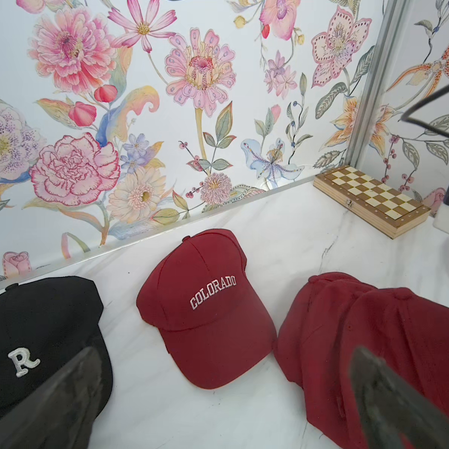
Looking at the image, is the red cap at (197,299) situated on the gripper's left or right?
Easy: left.
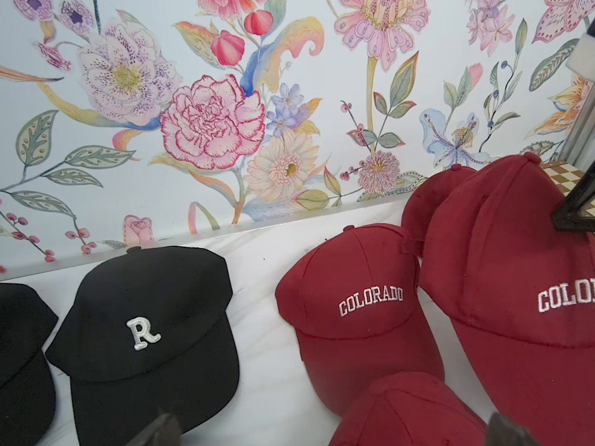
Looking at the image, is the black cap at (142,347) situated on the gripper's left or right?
Easy: left.
